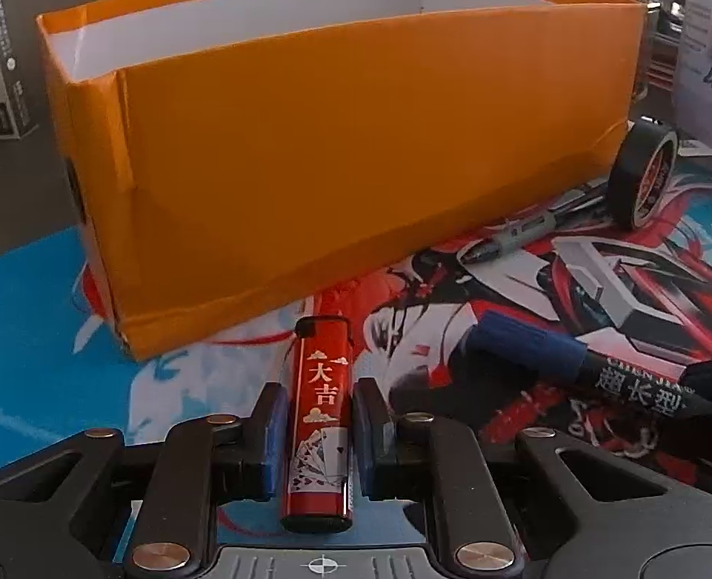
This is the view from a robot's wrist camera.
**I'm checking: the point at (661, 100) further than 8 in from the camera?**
Yes

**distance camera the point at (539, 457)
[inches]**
3.3 in

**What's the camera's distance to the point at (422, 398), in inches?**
7.0 in

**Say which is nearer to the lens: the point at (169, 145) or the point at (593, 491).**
The point at (593, 491)

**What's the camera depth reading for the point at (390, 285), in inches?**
8.8 in

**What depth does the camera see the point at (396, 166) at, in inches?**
7.9 in

